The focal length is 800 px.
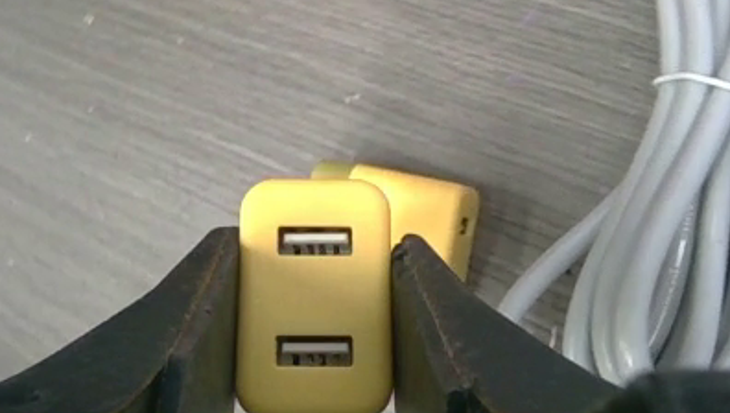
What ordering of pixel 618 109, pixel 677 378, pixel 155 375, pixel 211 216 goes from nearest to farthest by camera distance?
pixel 677 378
pixel 155 375
pixel 618 109
pixel 211 216

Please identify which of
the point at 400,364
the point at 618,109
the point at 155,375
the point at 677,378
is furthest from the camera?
the point at 618,109

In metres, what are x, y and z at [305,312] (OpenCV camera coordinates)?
(-0.010, 0.017, 0.130)

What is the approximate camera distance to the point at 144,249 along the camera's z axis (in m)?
0.281

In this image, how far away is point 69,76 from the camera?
30.0cm

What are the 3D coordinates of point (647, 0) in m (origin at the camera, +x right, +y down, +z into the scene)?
(0.078, -0.057, 0.220)

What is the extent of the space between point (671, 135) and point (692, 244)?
3.0 cm

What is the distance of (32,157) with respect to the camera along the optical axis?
305 mm

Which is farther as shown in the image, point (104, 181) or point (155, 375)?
point (104, 181)

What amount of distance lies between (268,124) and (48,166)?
97 mm

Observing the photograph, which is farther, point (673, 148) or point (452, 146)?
point (452, 146)

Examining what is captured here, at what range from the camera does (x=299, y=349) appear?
130 mm

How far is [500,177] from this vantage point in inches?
9.20

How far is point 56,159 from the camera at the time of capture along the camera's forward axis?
0.983ft

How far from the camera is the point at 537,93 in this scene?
9.08 inches

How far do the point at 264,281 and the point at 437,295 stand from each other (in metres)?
0.034

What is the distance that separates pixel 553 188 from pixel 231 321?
12.5cm

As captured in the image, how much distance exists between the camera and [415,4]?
0.246m

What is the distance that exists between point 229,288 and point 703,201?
0.129 meters

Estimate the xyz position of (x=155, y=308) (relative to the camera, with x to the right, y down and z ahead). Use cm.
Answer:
(-2.7, 1.3, 10.3)

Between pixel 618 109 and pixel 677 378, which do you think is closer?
pixel 677 378

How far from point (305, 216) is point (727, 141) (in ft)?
0.381

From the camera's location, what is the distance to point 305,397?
0.421 ft
